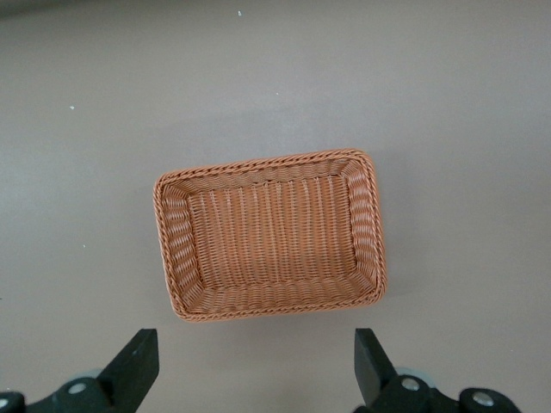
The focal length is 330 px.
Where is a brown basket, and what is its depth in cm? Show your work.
Position in the image: (267, 163)
Endpoints: (161, 251), (381, 223)
Size in pixels = sqrt((381 - 161)^2 + (251 - 223)^2) = 222 px
Physical size ≈ 34.4 cm
Distance = focal length * physical size / size in pixels = 330 * 34.4 / 222 = 51.1 cm
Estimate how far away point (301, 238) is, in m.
0.573
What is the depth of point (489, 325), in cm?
57.2
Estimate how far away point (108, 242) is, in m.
0.595
